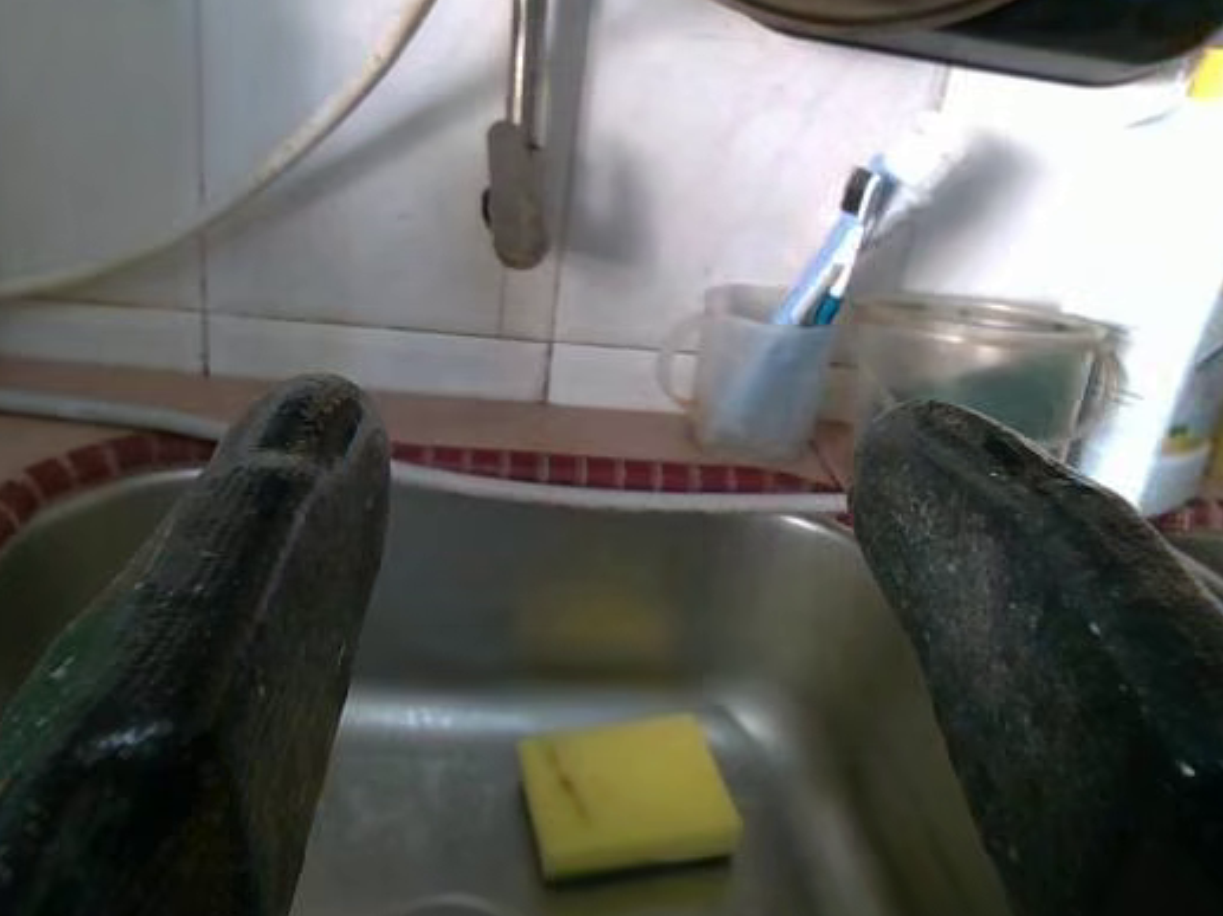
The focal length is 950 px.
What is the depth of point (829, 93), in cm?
49.6
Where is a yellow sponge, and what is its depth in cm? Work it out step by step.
Location: (628, 796)
Edges: (526, 812), (728, 783)
Size in pixels = sqrt((728 - 526)^2 + (812 - 783)^2) = 204 px
Physical size ≈ 10.0 cm
Distance from the camera = focal length * physical size / size in pixels = 950 * 10.0 / 204 = 46.6 cm
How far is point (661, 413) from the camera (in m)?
0.545
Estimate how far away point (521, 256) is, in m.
0.442
